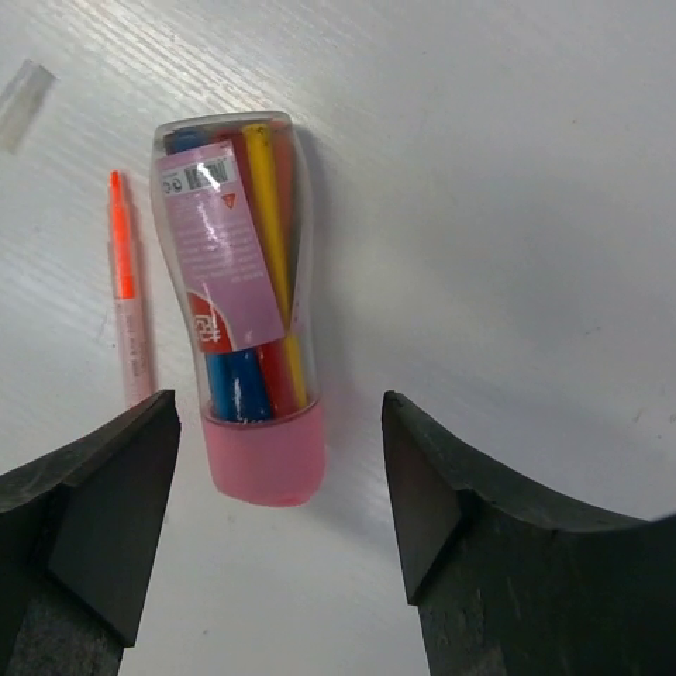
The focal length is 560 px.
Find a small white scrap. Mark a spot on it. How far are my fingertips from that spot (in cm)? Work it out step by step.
Where the fingertips would meet: at (277, 405), depth: about 14.9 cm
Small white scrap: at (20, 104), depth: about 19.5 cm
Forward = object depth - fingertip depth = 19.5 - 14.9 = 4.6 cm
Right of the fingertips: about -9.4 cm
Down from the fingertips: about -10.1 cm
Straight-line distance = sqrt(forward^2 + right^2 + down^2) = sqrt(4.6^2 + (-9.4)^2 + (-10.1)^2) = 14.5 cm
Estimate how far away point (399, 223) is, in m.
0.194
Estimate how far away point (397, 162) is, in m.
0.188
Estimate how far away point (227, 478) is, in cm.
18.7
